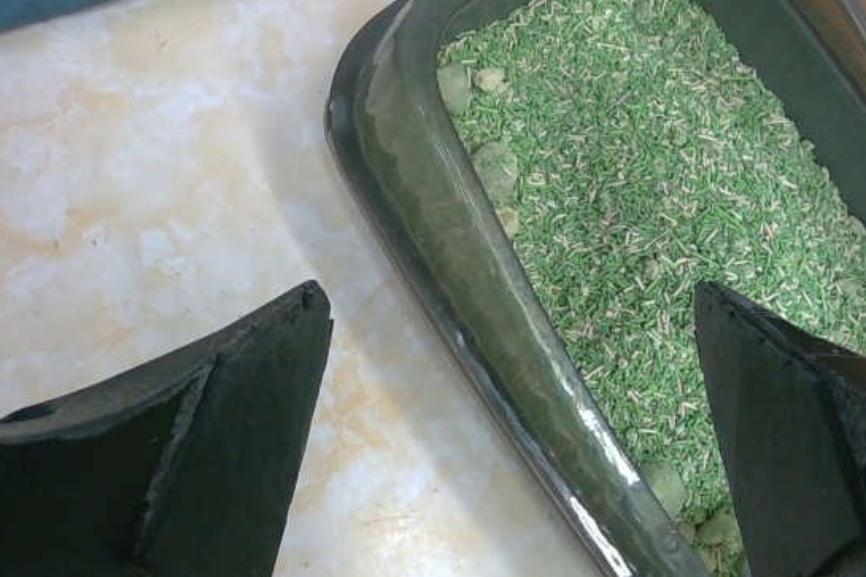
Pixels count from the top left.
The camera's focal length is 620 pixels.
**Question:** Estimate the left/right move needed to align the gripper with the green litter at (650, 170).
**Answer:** Right: 70 mm

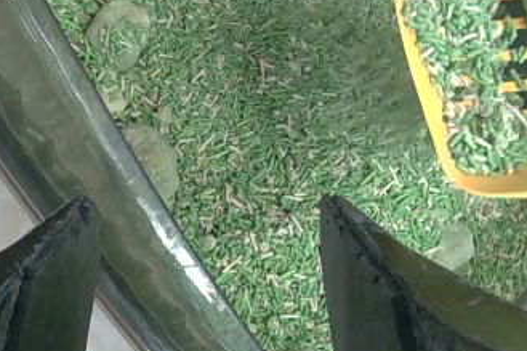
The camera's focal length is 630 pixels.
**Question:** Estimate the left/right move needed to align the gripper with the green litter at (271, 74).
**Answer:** Right: 28 mm

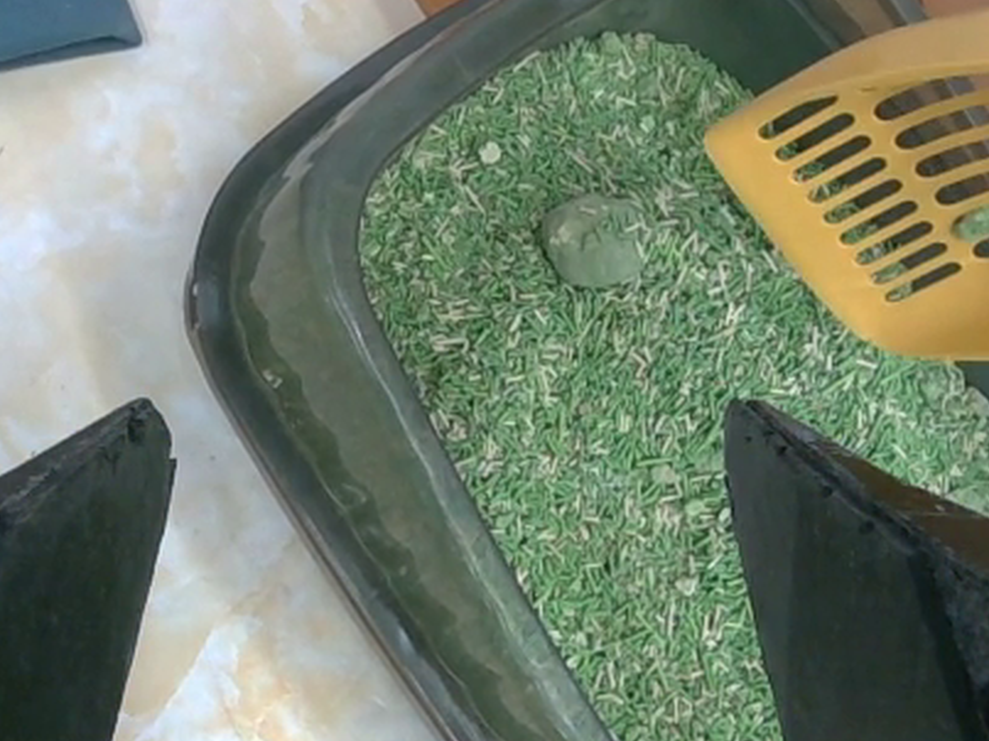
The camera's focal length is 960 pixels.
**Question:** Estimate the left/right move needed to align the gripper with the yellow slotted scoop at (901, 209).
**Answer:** Right: 122 mm

